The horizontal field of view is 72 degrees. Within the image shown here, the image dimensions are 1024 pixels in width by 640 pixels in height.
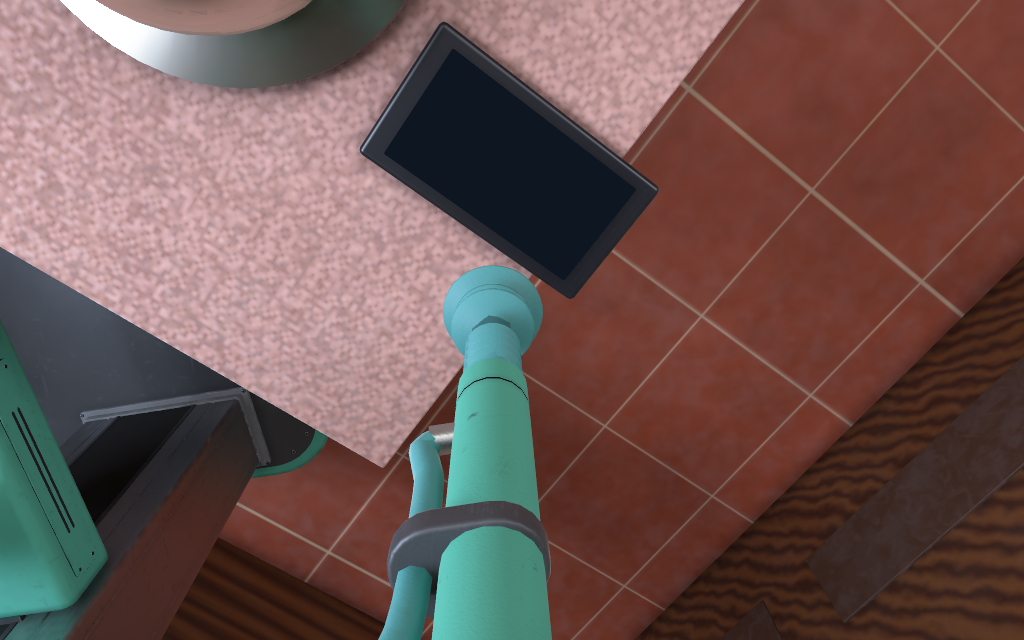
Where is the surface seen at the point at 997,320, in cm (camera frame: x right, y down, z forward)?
(90.0, 0.1, 129.9)

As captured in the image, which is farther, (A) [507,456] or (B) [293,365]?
(B) [293,365]

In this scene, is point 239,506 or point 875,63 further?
point 239,506

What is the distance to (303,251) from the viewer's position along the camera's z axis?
491 millimetres

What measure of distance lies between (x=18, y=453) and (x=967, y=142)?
147.1 centimetres

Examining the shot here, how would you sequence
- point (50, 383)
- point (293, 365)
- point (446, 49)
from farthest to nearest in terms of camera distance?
point (50, 383) → point (293, 365) → point (446, 49)

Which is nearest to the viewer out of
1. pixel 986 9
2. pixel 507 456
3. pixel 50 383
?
pixel 507 456

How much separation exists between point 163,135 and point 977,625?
3.978 ft

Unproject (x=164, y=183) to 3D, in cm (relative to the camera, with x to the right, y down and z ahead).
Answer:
(-23.4, -9.2, 47.1)

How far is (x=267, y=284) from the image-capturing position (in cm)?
49.9

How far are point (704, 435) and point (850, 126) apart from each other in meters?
0.65

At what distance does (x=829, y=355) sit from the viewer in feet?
4.59

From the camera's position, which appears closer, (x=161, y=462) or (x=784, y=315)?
(x=161, y=462)

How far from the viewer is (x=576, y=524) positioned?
1532 millimetres

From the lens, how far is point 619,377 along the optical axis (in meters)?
1.40

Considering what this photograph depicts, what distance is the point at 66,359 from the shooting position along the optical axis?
1.07 metres

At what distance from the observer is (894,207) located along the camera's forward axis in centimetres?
129.1

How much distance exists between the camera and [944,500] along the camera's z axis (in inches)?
46.34

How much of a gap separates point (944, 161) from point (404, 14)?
3.891 feet

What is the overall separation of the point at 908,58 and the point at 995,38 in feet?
0.48

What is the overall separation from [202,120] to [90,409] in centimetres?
84.5

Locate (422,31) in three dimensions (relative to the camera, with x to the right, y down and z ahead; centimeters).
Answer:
(-5.6, -18.2, 44.1)

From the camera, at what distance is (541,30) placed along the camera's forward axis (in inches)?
17.42
